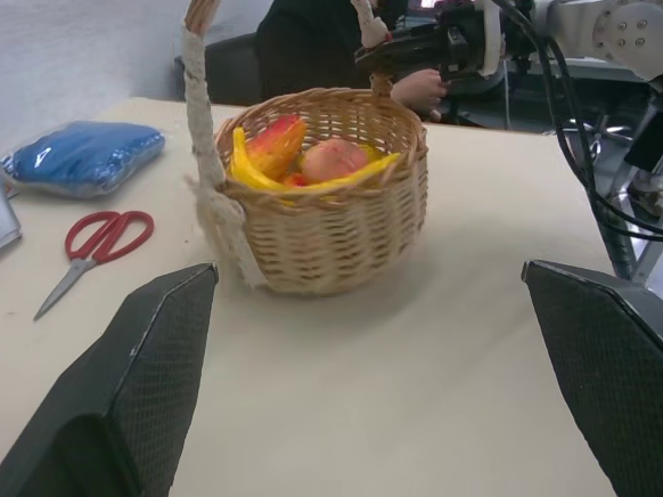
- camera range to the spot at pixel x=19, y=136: 680 mm
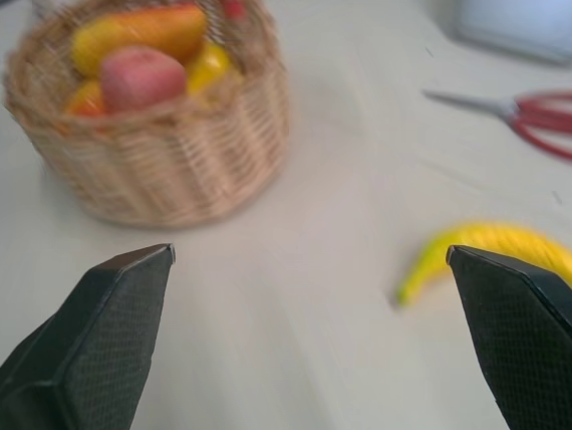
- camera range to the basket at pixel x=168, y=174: 256 mm
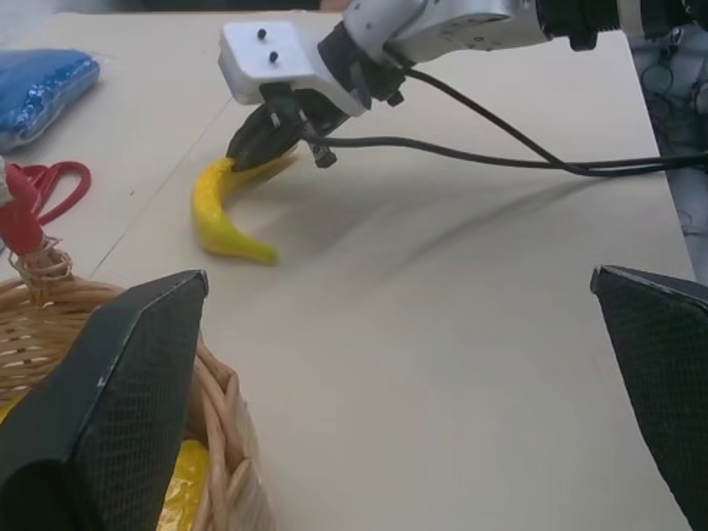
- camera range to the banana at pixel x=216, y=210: 404 mm
